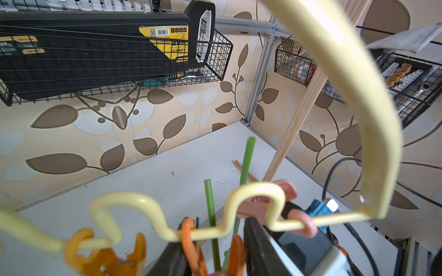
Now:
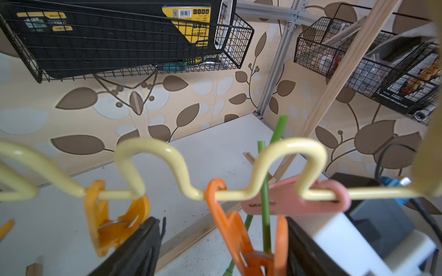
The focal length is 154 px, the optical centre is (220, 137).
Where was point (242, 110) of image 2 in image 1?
[230, 118]
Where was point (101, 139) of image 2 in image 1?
[83, 156]
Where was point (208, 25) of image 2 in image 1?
[186, 42]
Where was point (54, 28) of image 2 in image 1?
[24, 51]
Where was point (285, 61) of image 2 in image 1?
[267, 70]
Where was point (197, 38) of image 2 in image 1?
[177, 55]
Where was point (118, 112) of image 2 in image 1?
[100, 128]
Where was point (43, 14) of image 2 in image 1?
[12, 38]
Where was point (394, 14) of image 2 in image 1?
[359, 27]
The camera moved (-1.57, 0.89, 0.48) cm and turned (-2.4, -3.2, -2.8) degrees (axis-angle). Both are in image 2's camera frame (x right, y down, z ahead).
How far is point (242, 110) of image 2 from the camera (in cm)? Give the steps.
Same point in image 1: (230, 118)
Lens distortion: small
With the camera's turn undone = (230, 118) rotated by (2.4, 3.2, 2.8) degrees = (240, 112)
Shift in x = 240 − 242 = -2 px, too small to triangulate
Depth ≈ 78.9 cm
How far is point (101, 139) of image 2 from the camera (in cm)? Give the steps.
Same point in image 1: (83, 156)
Lens distortion: small
With the camera's turn undone = (83, 156) rotated by (2.4, 3.2, 2.8) degrees = (98, 143)
Shift in y = 143 − 139 = 4 px, too small to triangulate
Depth ≈ 46.6 cm
